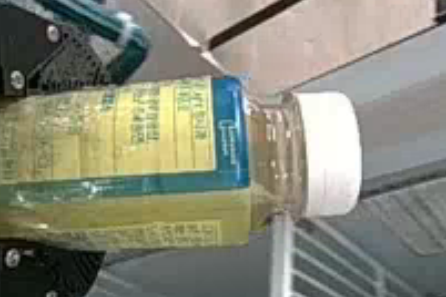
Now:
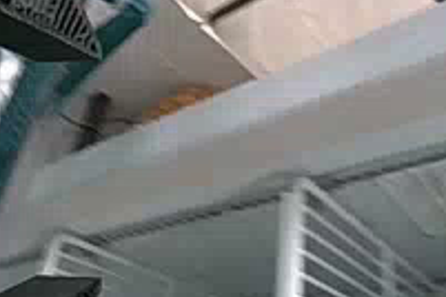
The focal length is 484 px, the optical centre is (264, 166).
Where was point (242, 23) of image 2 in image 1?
[241, 49]
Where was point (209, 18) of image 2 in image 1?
[209, 46]
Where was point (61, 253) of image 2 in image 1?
hidden
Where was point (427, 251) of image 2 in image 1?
[418, 269]
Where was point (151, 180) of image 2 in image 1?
hidden
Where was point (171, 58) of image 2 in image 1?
hidden
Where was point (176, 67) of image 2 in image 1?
hidden
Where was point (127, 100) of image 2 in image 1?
hidden
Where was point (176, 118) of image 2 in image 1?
hidden
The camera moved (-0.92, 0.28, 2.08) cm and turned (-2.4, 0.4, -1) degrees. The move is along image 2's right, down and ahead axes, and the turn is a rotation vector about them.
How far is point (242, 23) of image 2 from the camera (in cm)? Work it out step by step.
Match in image 1: (241, 49)
Lens distortion: small
Without the rotation = (241, 49) rotated by (2.4, -0.4, 1) degrees = (240, 27)
Disparity in y = 27 − 23 = 4 px, too small to triangulate
Estimated depth ≈ 141.5 cm
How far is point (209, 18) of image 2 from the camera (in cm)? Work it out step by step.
Match in image 1: (209, 46)
Lens distortion: small
Without the rotation = (209, 46) rotated by (2.4, -0.4, 1) degrees = (207, 23)
Disparity in y = 23 − 18 = 5 px, too small to triangulate
Estimated depth ≈ 127.0 cm
